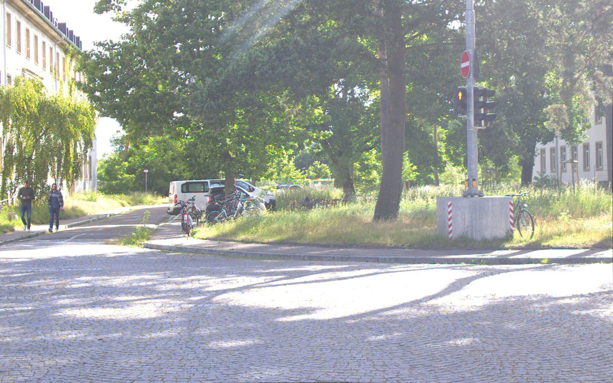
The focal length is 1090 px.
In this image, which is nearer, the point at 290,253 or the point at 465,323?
the point at 465,323

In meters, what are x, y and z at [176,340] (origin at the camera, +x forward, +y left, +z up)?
(10.67, 1.25, -1.48)

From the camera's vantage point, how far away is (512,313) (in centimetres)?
1222

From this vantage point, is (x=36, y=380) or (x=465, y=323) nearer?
(x=36, y=380)

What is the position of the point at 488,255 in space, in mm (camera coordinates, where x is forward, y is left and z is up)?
(21715, -3644, -1348)

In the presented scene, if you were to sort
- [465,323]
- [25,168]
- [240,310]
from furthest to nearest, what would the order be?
[25,168], [240,310], [465,323]

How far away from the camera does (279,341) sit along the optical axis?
10557 millimetres

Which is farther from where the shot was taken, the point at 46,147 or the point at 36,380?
the point at 46,147

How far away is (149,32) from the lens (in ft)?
135

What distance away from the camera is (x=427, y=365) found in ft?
30.0

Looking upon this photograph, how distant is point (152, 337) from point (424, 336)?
269cm

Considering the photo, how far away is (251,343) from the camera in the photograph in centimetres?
1037

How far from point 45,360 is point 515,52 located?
82.0 feet

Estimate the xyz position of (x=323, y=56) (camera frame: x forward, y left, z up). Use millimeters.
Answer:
(27113, -479, 3243)

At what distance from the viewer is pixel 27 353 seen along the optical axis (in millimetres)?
9932

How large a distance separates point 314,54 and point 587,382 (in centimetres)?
1973

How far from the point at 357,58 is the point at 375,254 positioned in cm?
678

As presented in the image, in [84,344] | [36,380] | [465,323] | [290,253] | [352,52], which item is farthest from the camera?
[352,52]

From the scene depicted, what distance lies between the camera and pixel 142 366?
9.05 metres

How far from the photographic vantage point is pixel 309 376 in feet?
28.0

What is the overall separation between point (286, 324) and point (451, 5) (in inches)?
652

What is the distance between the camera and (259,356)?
9692 millimetres

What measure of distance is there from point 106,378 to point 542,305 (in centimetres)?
643
